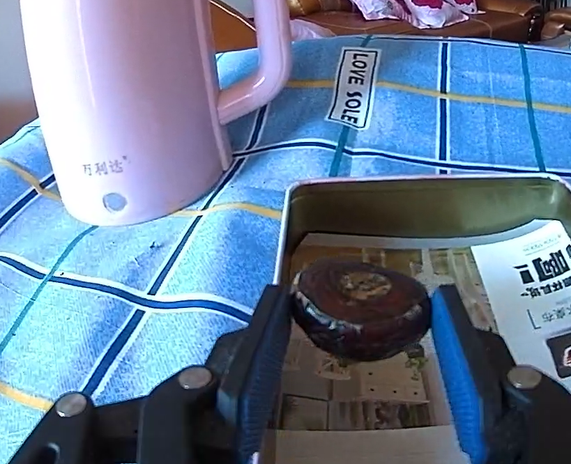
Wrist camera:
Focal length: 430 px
Which is at a greater distance from the camera, the spot at (11,278) or the spot at (391,105)? Reply in plain English. -> The spot at (391,105) is the farther one.
Which is at a greater distance from the camera, the spot at (270,375) or the spot at (226,102)? Reply in plain English. -> The spot at (226,102) is the farther one.
Which is at a greater distance from the camera, the spot at (297,458) or the spot at (356,68)? Reply in plain English. -> The spot at (356,68) is the farther one.
Guess how far the spot at (466,218) is from the lens. Reply in plain English. -> Roughly 21.8 centimetres from the viewpoint.
Not the pixel distance, the real one: how far is the spot at (356,68) from the spot at (297,458)? Reply in plain English. -> 31.4 centimetres or so.
What is the true 3D distance from the spot at (11,278) to the spot at (226,102)? Reply in plain English. -> Just about 19.1 centimetres.
